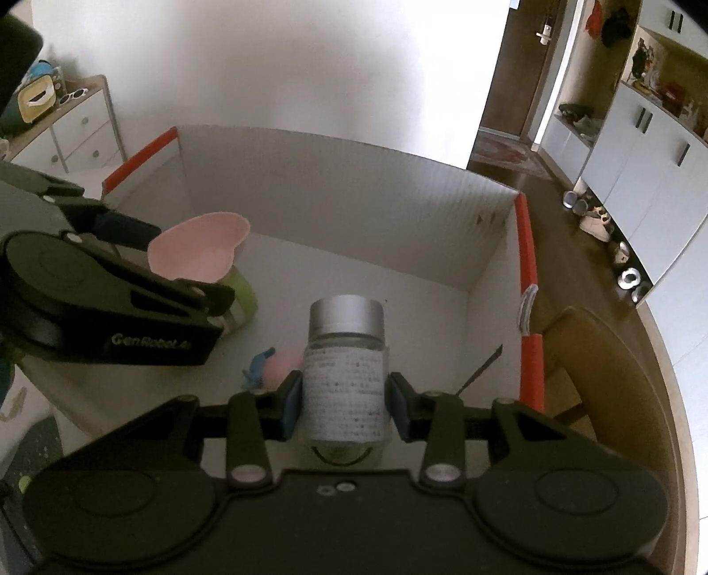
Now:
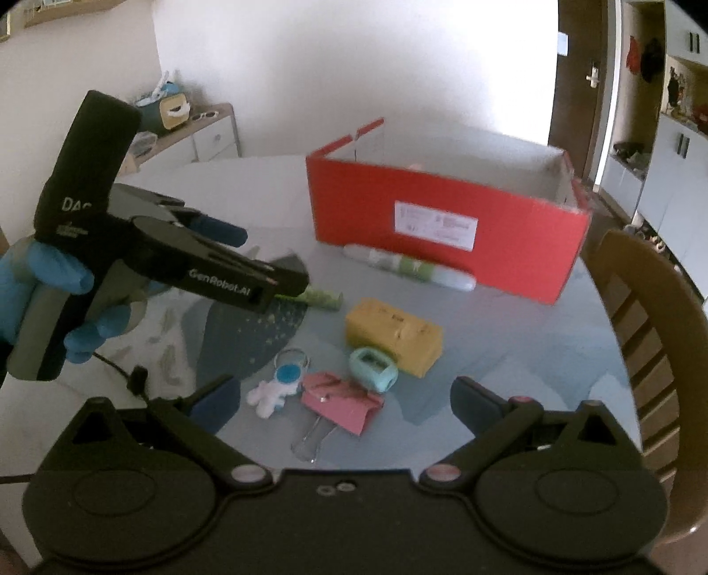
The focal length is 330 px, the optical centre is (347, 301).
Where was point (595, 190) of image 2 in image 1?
[534, 150]
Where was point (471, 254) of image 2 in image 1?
hidden
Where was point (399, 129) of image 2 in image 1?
[203, 144]
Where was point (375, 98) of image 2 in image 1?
[267, 53]
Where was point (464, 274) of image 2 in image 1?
hidden
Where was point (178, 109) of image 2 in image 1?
[41, 95]
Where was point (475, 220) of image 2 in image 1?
hidden
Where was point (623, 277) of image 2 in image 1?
[577, 382]
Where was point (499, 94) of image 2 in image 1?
[428, 46]
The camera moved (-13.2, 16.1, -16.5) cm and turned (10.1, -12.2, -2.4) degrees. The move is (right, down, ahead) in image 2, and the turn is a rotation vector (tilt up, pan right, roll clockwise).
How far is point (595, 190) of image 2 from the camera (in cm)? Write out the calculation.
Match in image 1: (534, 150)
Lens distortion: too large to triangulate
Depth ≈ 209.9 cm
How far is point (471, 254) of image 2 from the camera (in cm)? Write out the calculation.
Match in image 1: hidden, so can't triangulate
Depth ≈ 28.6 cm
